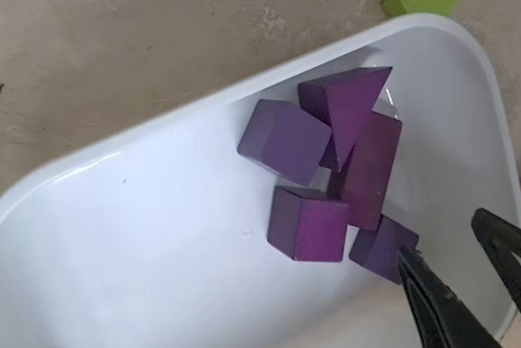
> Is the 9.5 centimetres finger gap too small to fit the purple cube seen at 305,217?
nope
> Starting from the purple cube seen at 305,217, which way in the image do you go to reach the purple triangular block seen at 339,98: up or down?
up
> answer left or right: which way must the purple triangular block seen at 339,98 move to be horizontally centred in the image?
left
